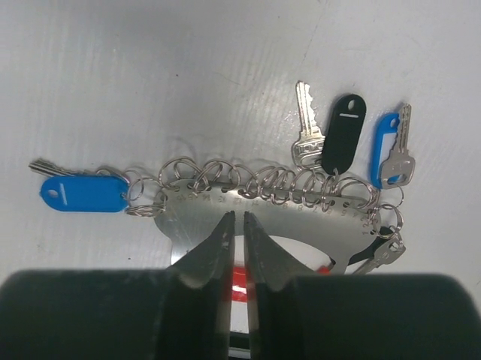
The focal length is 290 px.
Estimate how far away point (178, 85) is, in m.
0.154
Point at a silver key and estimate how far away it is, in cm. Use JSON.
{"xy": [308, 148], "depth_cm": 17.5}
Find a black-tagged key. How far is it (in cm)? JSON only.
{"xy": [348, 116], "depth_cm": 16.8}
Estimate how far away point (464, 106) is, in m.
0.178
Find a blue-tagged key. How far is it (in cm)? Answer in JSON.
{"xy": [83, 193], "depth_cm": 16.5}
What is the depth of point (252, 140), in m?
0.170
